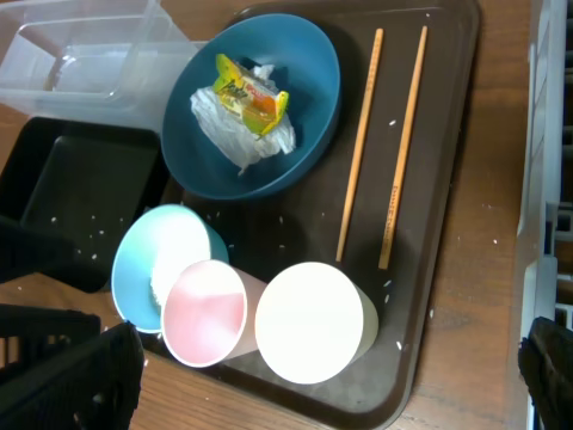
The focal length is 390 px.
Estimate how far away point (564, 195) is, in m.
0.29
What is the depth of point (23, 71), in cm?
55.4
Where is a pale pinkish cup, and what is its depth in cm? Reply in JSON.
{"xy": [214, 298], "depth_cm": 29.4}
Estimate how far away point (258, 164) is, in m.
0.40
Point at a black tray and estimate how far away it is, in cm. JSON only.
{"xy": [357, 400], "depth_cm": 30.5}
